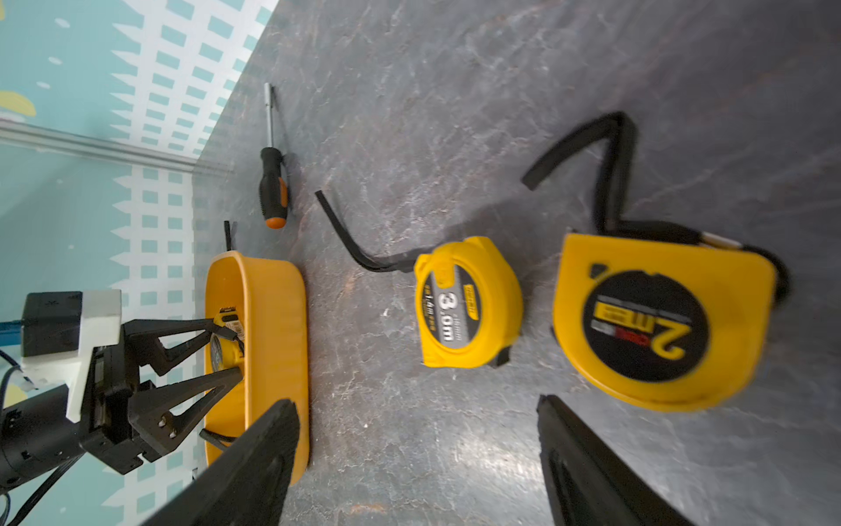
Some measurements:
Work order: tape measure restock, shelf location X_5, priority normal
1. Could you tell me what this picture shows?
A robot gripper reaches into a yellow-orange bin holding a yellow item, while two yellow tape measures and a screwdriver lie on a grey marbled surface.
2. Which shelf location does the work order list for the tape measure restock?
The work order lists shelf location X_5.
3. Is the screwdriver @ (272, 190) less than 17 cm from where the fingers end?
no
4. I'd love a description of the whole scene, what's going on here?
Two yellow tape measures with black wrist straps rest on a dark grey, marble-patterned surface, with a black and orange screwdriver farther off. On the left, a black and white robot gripper reaches into a yellow-orange bin next to a light blue backdrop printed with a white fence pattern. The dark fingertips of another gripper show at the bottom edge.
